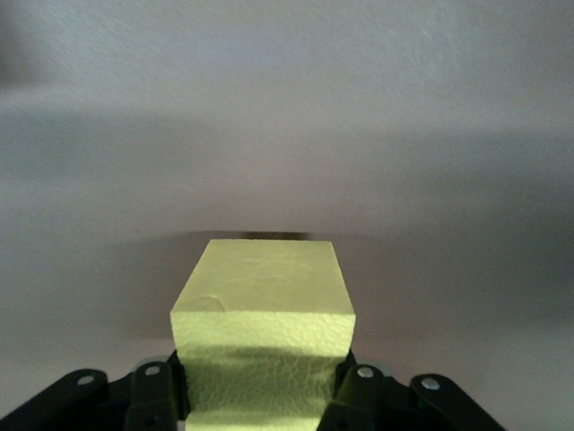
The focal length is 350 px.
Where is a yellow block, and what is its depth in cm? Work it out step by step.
Location: (264, 316)
Edge pixels: (173, 335), (352, 335)
Apparent span = 352 - 173 = 179 px
Real span: about 5.9 cm
Distance = focal length * real span / apparent span = 350 * 5.9 / 179 = 11.5 cm
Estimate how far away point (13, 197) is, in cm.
17.8
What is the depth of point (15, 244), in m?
0.187
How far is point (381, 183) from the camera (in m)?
0.184
